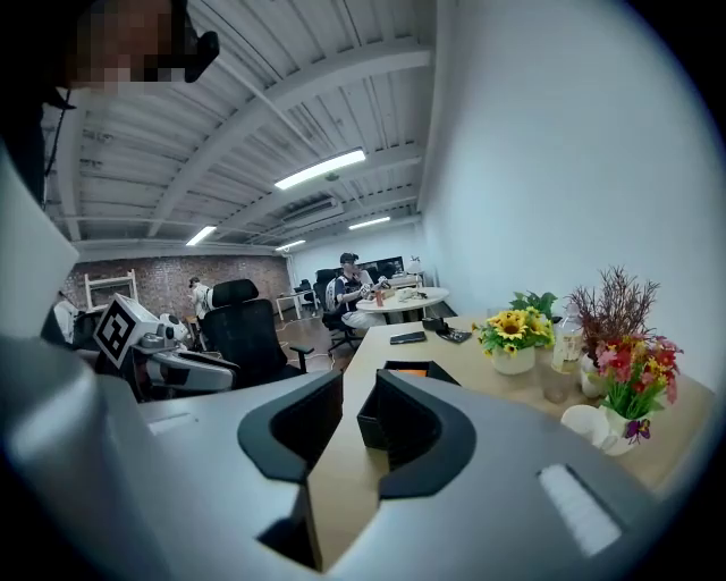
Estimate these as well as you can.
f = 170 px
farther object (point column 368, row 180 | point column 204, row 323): point column 368, row 180
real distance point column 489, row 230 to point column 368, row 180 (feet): 10
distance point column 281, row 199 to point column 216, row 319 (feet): 9
